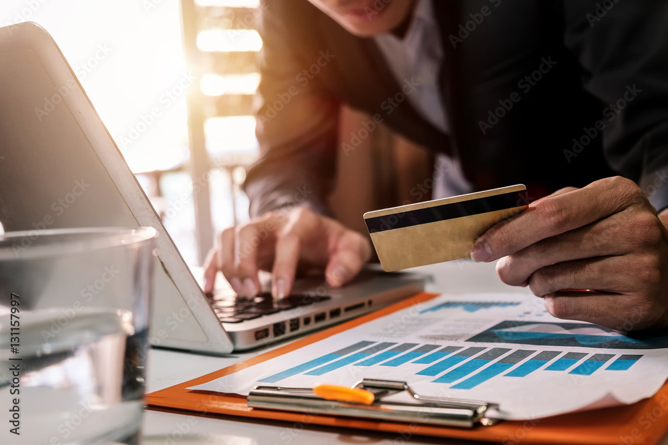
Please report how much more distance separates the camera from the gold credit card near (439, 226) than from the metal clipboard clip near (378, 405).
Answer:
Something like 8.3 centimeters.
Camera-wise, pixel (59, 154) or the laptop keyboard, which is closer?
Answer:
Pretty sure it's pixel (59, 154).
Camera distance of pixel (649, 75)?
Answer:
Somewhere near 59.6 centimeters.
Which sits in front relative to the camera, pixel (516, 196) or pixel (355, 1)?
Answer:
Pixel (516, 196) is nearer the lens.
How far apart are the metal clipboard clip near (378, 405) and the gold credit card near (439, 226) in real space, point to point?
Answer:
Close to 11.9 centimeters.
